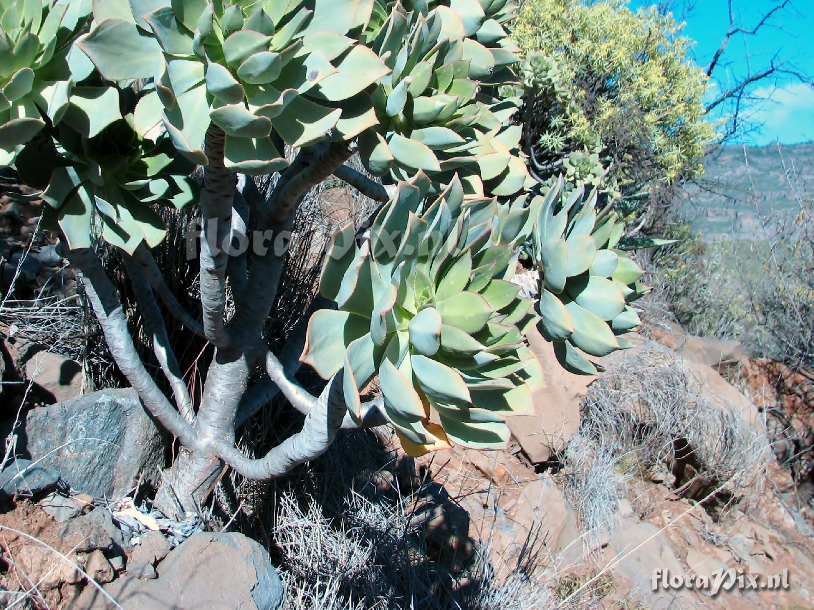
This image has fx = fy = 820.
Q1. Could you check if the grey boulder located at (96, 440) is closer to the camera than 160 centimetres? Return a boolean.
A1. true

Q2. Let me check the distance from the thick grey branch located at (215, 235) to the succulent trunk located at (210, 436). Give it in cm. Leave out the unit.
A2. 23.7

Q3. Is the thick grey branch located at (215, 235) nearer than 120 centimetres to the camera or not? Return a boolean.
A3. true

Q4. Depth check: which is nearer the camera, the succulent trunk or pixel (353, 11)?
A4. pixel (353, 11)

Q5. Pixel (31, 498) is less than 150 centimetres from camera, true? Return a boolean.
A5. true

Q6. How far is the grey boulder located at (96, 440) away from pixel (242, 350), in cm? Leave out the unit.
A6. 17.8

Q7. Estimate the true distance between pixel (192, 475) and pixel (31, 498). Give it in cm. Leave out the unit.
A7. 14.2

